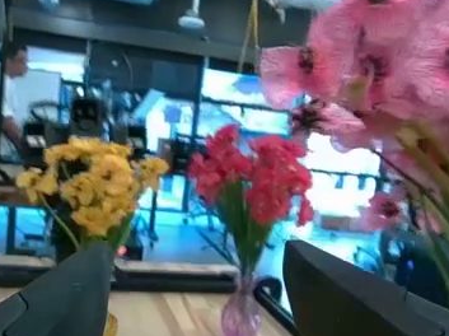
camera depth of the pink flowers located at (438, 55):
139 mm
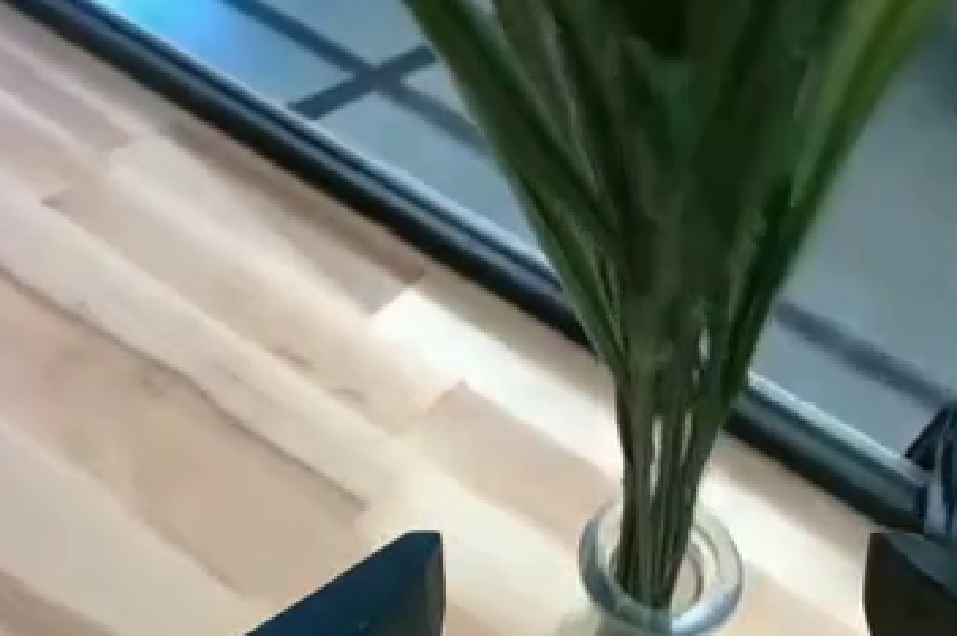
camera depth of the green stems located at (664, 218):
97 mm
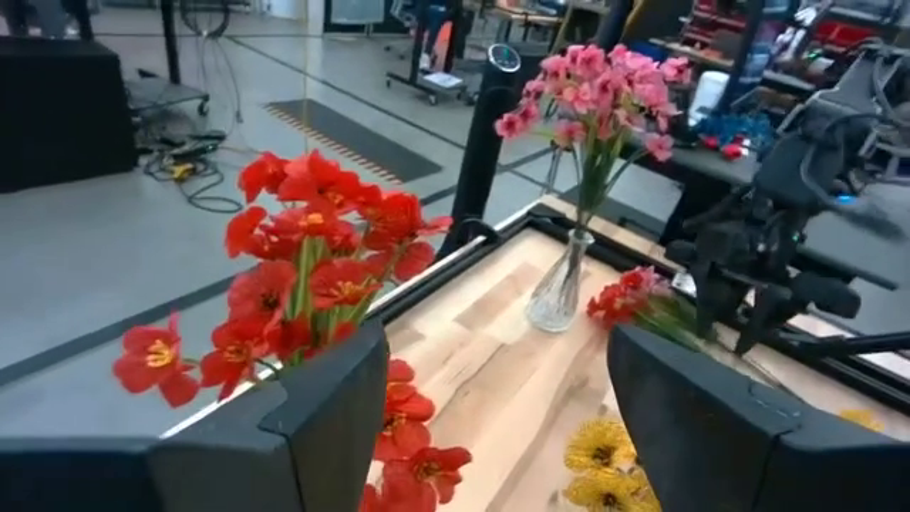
camera depth of the red flowers located at (314, 270):
221 mm
